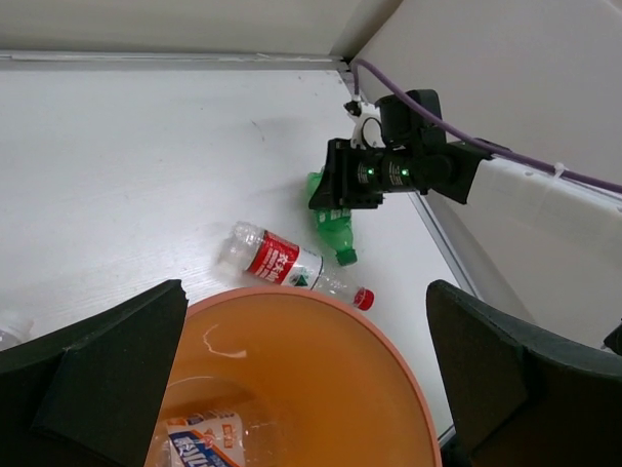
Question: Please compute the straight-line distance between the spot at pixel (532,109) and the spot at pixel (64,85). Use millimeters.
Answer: 731

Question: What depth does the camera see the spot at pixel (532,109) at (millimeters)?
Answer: 681

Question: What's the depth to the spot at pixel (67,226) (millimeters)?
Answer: 479

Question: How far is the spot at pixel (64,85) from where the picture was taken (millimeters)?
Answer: 559

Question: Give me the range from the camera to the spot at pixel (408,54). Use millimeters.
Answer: 829

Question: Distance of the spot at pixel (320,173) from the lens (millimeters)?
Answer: 657

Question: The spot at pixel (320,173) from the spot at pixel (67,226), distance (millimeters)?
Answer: 364

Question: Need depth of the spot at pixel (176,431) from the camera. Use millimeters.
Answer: 383

